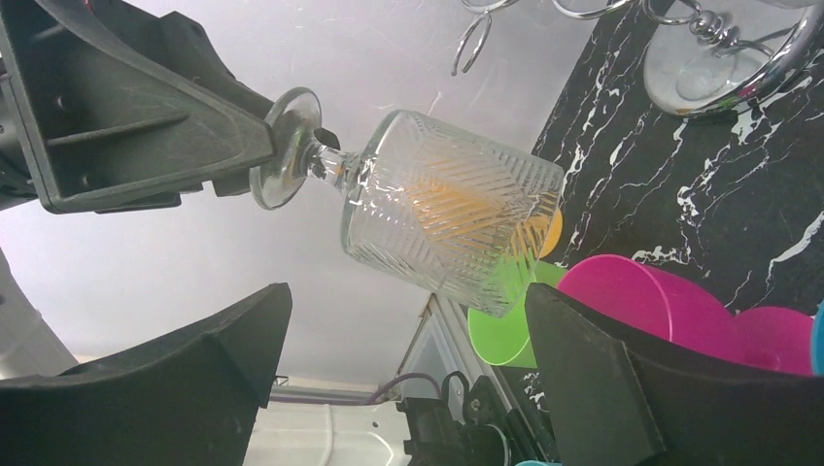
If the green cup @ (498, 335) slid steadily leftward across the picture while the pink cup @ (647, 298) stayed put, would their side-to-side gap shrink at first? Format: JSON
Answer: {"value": "no"}
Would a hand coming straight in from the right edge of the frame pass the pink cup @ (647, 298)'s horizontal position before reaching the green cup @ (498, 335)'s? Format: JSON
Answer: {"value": "yes"}
